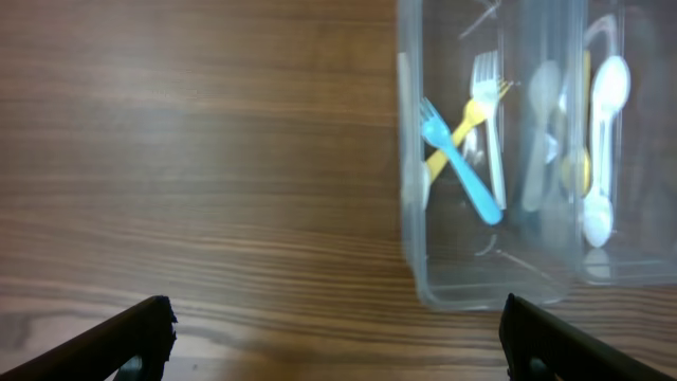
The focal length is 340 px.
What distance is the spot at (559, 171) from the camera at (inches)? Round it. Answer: Maybe 15 inches.
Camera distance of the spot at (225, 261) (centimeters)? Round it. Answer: The spot at (225, 261) sits about 37 centimeters away.
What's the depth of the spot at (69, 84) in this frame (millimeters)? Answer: 353 millimeters.
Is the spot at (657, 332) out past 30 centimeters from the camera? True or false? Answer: true
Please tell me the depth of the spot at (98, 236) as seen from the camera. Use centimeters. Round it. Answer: It's 36 centimeters away.
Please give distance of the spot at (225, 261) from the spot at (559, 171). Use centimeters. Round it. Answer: 38 centimeters or so.
